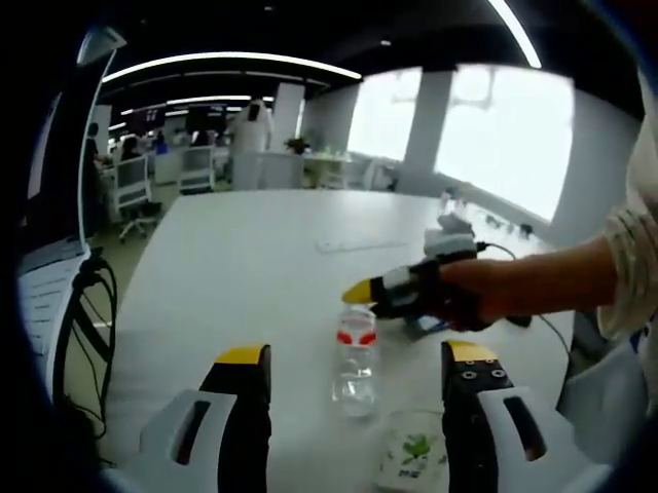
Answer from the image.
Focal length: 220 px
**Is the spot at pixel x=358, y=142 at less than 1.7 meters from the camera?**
No

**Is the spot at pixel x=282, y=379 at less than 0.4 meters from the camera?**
Yes

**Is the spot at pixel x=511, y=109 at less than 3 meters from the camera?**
Yes

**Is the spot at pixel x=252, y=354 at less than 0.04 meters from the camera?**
No

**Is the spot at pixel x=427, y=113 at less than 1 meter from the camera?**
No

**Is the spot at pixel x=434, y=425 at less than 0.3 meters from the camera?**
Yes

